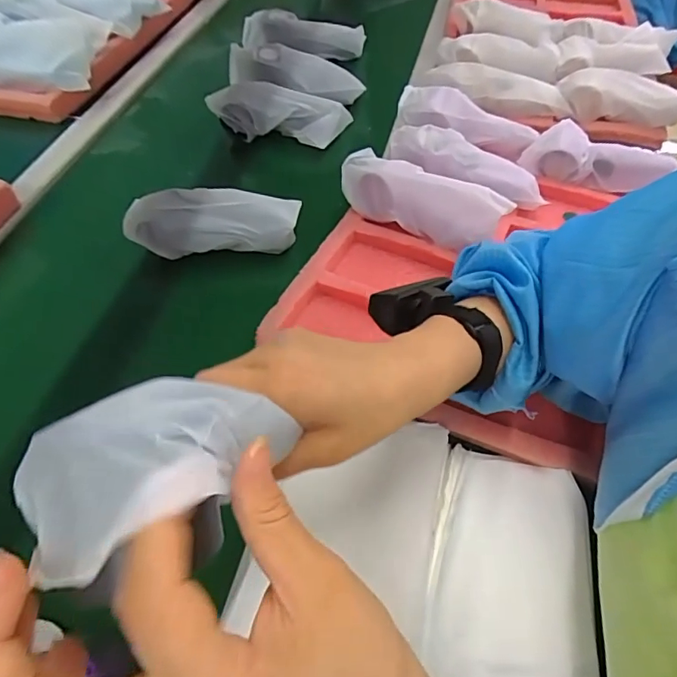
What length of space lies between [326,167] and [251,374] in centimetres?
49.5

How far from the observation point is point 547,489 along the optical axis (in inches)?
14.82

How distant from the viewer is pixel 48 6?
0.769m

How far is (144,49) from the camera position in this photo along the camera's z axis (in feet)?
2.842

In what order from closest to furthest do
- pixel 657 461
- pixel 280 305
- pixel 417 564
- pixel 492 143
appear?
pixel 657 461 < pixel 417 564 < pixel 280 305 < pixel 492 143

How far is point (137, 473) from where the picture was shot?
6.44 inches

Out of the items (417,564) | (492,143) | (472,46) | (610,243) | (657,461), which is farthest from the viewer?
(472,46)

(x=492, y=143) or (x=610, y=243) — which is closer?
(x=610, y=243)

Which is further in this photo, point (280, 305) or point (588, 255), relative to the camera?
point (280, 305)

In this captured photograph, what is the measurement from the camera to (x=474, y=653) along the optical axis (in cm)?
32.1

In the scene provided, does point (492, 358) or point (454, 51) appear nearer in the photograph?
point (492, 358)

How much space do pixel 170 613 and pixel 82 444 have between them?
0.196ft

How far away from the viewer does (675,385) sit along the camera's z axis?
0.760 feet

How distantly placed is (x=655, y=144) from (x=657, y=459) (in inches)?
22.03

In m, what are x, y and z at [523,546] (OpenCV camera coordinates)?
(0.145, 0.161, 0.361)

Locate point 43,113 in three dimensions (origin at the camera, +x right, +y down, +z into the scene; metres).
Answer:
(-0.397, -0.312, 0.749)

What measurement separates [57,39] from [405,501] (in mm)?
772

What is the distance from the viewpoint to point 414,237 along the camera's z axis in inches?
20.50

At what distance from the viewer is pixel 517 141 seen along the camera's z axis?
1.875ft

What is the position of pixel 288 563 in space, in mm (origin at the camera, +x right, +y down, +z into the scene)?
(-16, 80, 180)

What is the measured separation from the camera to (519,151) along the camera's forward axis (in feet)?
1.896

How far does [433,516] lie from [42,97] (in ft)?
2.509

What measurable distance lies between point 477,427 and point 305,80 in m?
0.573
